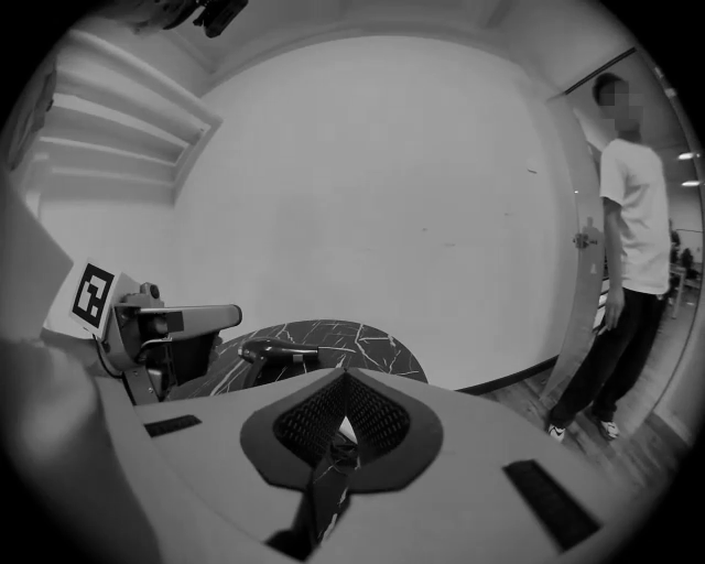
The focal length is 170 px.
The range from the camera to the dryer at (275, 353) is 16.2 inches.
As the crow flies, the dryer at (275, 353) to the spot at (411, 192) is 30.9 inches.
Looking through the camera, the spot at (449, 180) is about 24.1 inches away.
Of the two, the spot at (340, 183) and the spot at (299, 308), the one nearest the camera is the spot at (340, 183).
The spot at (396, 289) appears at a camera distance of 28.7 inches.
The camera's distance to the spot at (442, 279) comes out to 27.7 inches.
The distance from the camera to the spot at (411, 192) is 25.3 inches.
